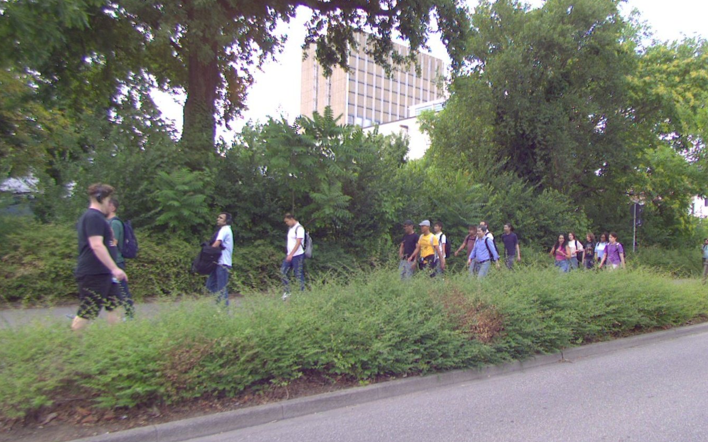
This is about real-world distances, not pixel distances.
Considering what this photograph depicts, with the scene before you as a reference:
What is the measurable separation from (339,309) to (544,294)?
9.90ft

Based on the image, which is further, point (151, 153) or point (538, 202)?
point (538, 202)

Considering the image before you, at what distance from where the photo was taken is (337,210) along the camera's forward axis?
11616 millimetres

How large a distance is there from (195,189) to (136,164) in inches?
46.0

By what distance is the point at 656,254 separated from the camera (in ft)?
67.4

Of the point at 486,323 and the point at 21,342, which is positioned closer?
the point at 21,342

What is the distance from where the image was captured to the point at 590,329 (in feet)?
23.3

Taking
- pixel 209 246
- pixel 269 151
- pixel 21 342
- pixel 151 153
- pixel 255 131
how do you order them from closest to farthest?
1. pixel 21 342
2. pixel 209 246
3. pixel 151 153
4. pixel 269 151
5. pixel 255 131

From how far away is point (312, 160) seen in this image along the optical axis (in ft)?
38.5

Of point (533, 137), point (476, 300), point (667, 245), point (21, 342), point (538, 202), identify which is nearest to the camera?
point (21, 342)

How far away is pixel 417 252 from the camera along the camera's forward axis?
10920mm

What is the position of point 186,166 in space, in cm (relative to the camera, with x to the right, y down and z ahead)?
(-355, -111, 1166)

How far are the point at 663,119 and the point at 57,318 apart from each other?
19945 mm

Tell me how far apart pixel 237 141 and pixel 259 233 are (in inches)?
91.9

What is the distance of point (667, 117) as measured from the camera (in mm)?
18506

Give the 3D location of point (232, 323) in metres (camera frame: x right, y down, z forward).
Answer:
(-1.11, 0.91, 4.93)

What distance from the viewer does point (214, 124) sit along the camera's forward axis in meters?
14.8

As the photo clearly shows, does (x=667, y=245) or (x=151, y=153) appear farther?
(x=667, y=245)

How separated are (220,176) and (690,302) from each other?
10.2 m

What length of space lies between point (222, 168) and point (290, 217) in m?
3.17

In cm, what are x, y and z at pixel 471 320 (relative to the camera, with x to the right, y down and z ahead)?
(149, 120, 639)

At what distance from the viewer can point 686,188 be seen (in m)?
23.1

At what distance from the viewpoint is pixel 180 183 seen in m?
10.3
